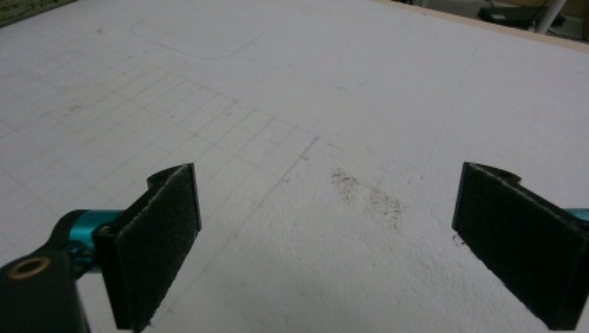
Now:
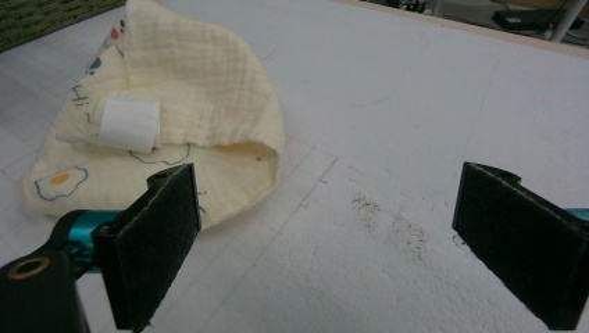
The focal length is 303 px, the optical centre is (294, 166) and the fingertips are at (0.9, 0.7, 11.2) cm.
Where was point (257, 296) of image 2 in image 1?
[238, 263]
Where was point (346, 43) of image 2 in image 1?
[330, 30]
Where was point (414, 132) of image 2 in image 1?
[394, 112]
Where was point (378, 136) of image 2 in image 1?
[359, 116]
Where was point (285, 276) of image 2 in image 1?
[265, 245]
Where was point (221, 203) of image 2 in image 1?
[203, 179]
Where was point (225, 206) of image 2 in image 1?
[207, 181]
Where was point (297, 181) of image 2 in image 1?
[279, 157]
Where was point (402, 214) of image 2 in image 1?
[379, 187]
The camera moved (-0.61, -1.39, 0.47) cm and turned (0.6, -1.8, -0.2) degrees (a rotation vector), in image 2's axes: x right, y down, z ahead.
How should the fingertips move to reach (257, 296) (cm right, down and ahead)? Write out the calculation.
In image 1: (238, 263)
Lens distortion: small
With the camera's turn undone = (238, 263) rotated by (-0.6, 1.8, 0.2) degrees = (247, 266)
Parallax in y = 266 − 296 = -30 px
Pixels from centre = 266 − 166 = 100 px
Depth = (focal length × move down − pixels from centre × move ahead) / parallax = (303 × (-1.39) − 100 × 0.47) / (-30) = (-421.17 − 47) / (-30) = -468.17 / (-30) = 15.6 cm
Right of the camera = (x − centre x) × depth / focal length = (257 − 294) × 15.6 / 303 = -1.9 cm
Down from the camera = (y − centre y) × depth / focal length = (296 − 166) × 15.6 / 303 = 6.7 cm
From the fingertips = (right, down, depth) − fingertips = (-1.9, 6.7, 15.6) − (0.9, 0.7, 11.2) = (-2.8, 6.0, 4.4) cm
If I closed now, would that point be between the fingertips? no
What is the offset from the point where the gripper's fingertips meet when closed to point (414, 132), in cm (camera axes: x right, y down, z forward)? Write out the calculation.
In image 1: (394, 112)
Lens distortion: small
With the camera's turn undone = (394, 112) rotated by (-0.6, 1.8, 0.2) degrees = (405, 115)
Parallax in y = 115 − 132 = -17 px
Pixels from centre = 115 − 166 = -51 px
Depth = (focal length × move down − pixels from centre × move ahead) / parallax = (303 × (-1.39) − (-51) × 0.47) / (-17) = (-421.17 − (-23.97)) / (-17) = -397.2 / (-17) = 23.4 cm
Right of the camera = (x − centre x) × depth / focal length = (414 − 294) × 23.4 / 303 = 9.3 cm
Down from the camera = (y − centre y) × depth / focal length = (132 − 166) × 23.4 / 303 = -2.6 cm
From the fingertips = (right, down, depth) − fingertips = (9.3, -2.6, 23.4) − (0.9, 0.7, 11.2) = (8.4, -3.3, 12.2) cm
If I closed now, would that point be between the fingertips? no
